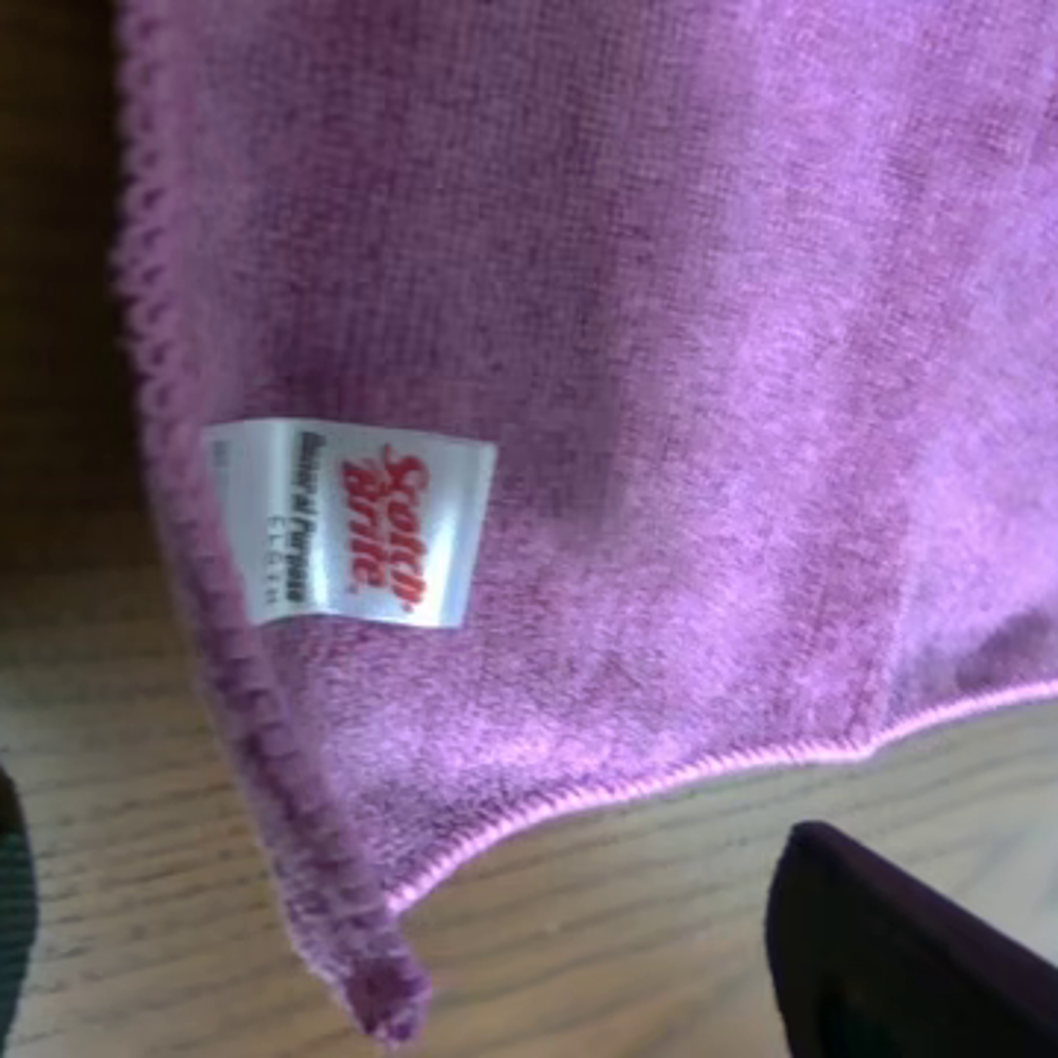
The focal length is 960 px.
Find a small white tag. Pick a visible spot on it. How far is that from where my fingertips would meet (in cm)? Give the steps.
Where the fingertips would meet: at (382, 868), depth ≈ 9.5 cm
Small white tag: at (357, 501), depth ≈ 10.2 cm
Forward = object depth - fingertip depth = 10.2 - 9.5 = 0.7 cm
Right of the fingertips ≈ -0.3 cm
Down from the fingertips ≈ -3.7 cm
Total distance = sqrt(forward^2 + right^2 + down^2) = sqrt(0.7^2 + (-0.3)^2 + (-3.7)^2) = 3.8 cm
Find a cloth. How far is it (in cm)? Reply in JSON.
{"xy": [844, 274], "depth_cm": 13.6}
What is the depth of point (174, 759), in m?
0.10
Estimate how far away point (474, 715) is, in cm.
12.2
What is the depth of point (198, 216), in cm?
8.6
